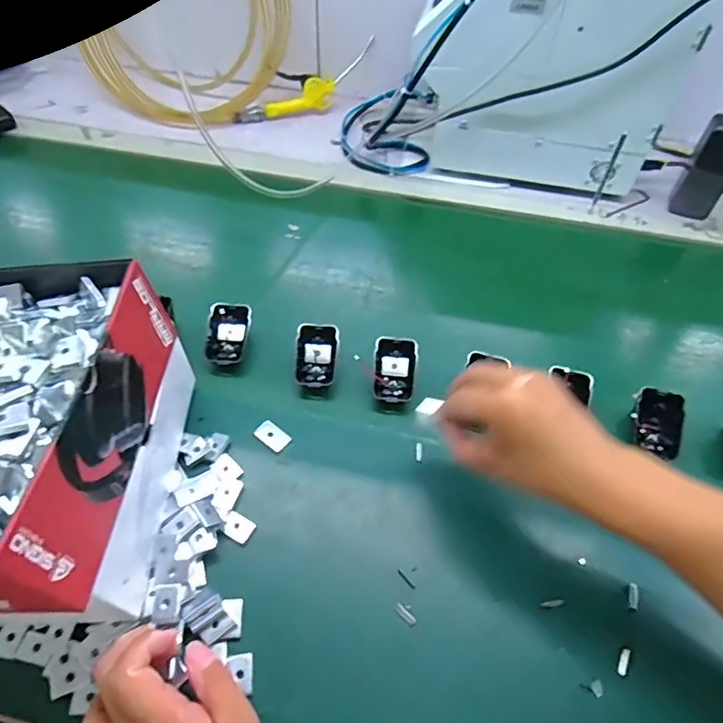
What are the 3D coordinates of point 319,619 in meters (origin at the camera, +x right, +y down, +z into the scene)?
(-0.034, 0.212, 0.429)

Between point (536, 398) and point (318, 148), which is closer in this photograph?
point (536, 398)

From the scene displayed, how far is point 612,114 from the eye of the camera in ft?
2.292

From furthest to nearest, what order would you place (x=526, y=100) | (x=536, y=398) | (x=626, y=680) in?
(x=526, y=100), (x=626, y=680), (x=536, y=398)

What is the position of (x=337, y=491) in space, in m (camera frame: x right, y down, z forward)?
(-0.022, 0.122, 0.490)

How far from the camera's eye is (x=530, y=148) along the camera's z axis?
0.747 metres

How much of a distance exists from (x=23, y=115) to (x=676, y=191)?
103.5 cm

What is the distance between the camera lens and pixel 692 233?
744 mm

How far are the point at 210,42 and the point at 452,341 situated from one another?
767 millimetres

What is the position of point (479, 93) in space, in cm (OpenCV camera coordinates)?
(16.0, -36.2, 70.7)

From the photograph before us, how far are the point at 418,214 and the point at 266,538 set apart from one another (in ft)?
1.649

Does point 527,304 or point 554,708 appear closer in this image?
point 554,708

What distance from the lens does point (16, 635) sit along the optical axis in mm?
411

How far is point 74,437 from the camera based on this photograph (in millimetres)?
324

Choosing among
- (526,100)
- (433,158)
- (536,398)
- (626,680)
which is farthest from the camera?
(433,158)

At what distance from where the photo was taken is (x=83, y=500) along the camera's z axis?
326 millimetres

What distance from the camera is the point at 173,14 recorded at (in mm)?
948

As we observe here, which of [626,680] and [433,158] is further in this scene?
[433,158]

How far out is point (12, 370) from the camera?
35.1 centimetres

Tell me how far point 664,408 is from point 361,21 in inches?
29.93

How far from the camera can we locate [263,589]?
438 mm

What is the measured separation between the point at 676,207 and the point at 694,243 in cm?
7.3

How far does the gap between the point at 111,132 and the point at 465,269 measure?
62.0 centimetres
